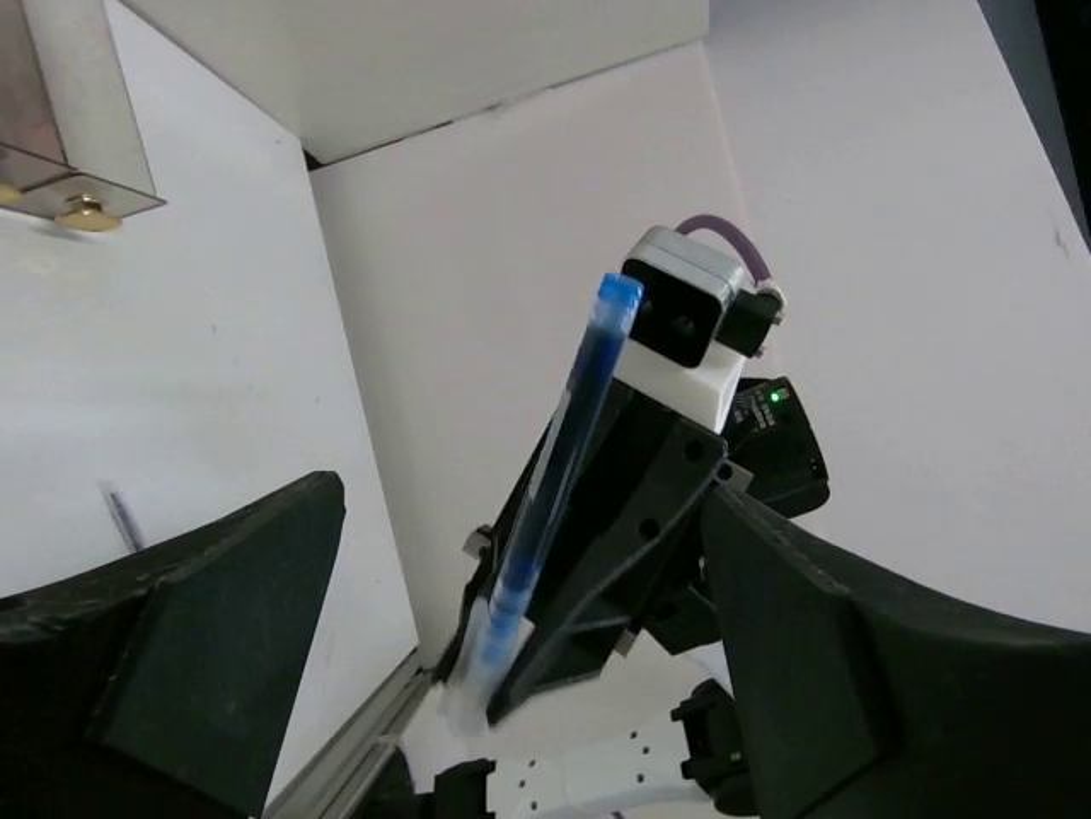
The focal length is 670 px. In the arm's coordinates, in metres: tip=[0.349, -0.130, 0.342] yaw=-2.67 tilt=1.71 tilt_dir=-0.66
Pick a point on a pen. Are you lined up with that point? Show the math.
Pen: pixel (563, 463)
Spot straight below the gripper: left of the picture
Error right in the picture ≈ 0.001 m
Error up in the picture ≈ 0.012 m
Picture right, in the arm's axes = (cos(yaw), sin(yaw)) = (cos(-2.67), sin(-2.67)) = (-0.891, -0.454)
Picture up, in the arm's axes = (-sin(yaw), cos(yaw)) = (0.454, -0.891)
Move = error right × picture right + error up × picture up = 0.001 × (-0.891, -0.454) + 0.012 × (0.454, -0.891) = (0.005, -0.011) m
Target = tip + move = (0.349, -0.130) + (0.005, -0.011) = (0.354, -0.141) m
Length of the move = √(0.005² + (-0.011)²) = 0.012 m
Lined up (within 0.02 m)? 0.012 < 0.02, so yes
